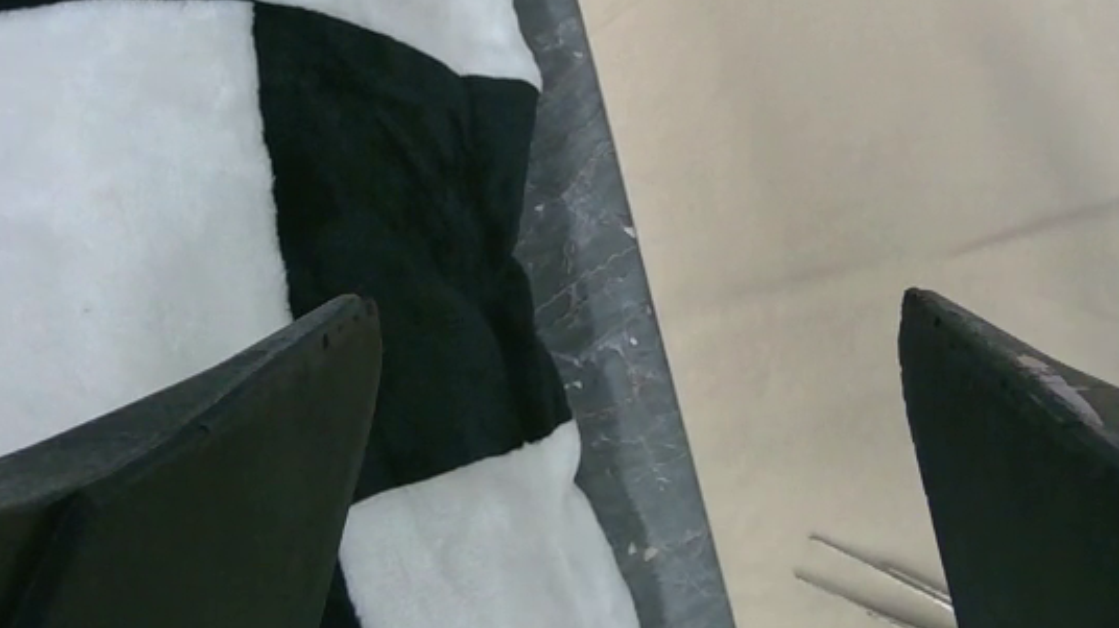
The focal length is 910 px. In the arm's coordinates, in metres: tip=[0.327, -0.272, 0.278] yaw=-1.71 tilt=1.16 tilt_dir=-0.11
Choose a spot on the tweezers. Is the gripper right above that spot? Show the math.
Tweezers: at (888, 570)
Spot straight below the gripper: (675, 404)
Error right in the picture ~ 0.088 m
Error up in the picture ~ -0.068 m
Picture right, in the arm's axes = (cos(yaw), sin(yaw)) = (cos(-1.71), sin(-1.71)) = (-0.139, -0.990)
Picture up, in the arm's axes = (-sin(yaw), cos(yaw)) = (0.990, -0.139)
Move = error right * picture right + error up * picture up = 0.088 * (-0.139, -0.990) + (-0.068) * (0.990, -0.139) = (-0.080, -0.078) m
Goal = tip + move = (0.327, -0.272) + (-0.080, -0.078) = (0.247, -0.350) m
Length of the move = sqrt((-0.080)**2 + (-0.078)**2) = 0.112 m
Lined up (within 0.02 m)? 0.112 >= 0.02, so no
